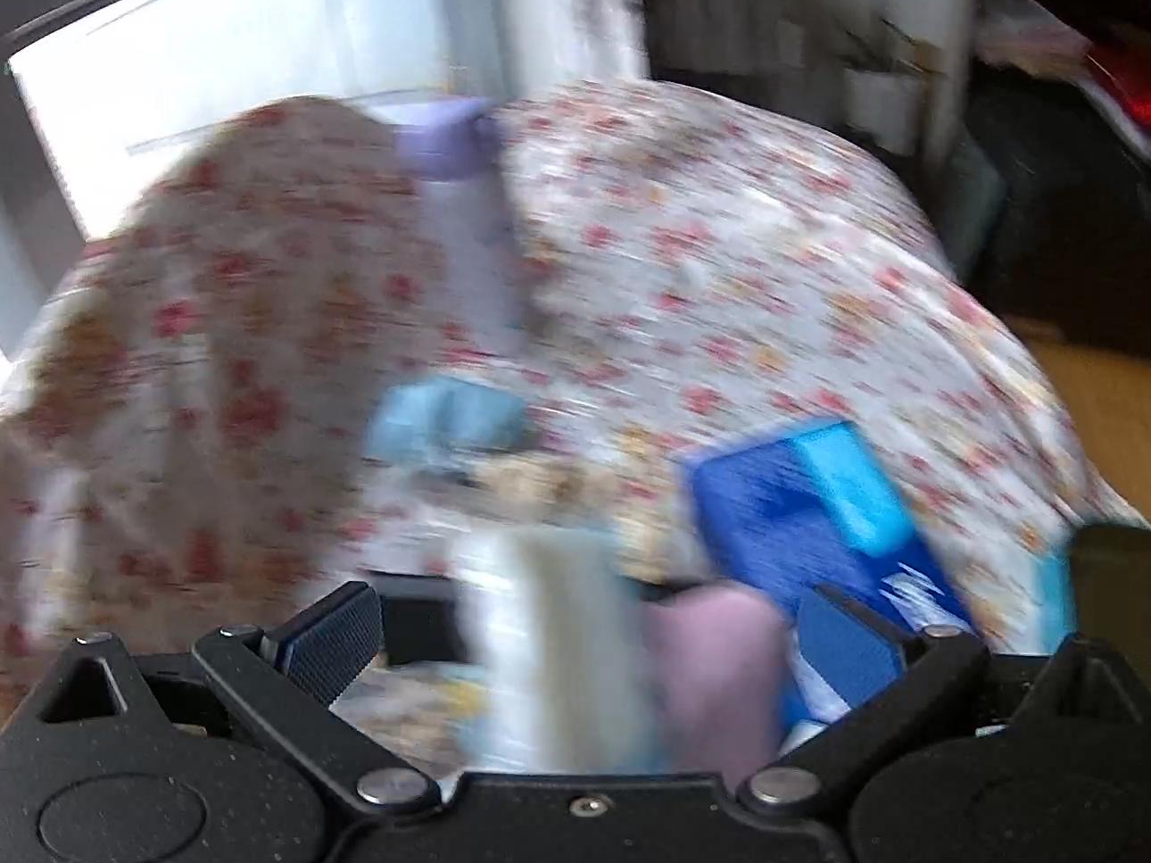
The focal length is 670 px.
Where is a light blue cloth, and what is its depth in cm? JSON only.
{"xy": [443, 420], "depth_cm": 37.0}
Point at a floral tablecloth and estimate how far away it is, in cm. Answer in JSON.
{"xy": [675, 246], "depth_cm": 53.3}
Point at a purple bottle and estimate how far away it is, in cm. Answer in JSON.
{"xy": [466, 211], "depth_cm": 39.2}
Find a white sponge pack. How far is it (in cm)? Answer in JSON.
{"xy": [559, 612], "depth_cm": 19.4}
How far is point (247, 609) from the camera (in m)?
0.321
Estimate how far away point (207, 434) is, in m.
0.306
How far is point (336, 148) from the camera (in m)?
0.446
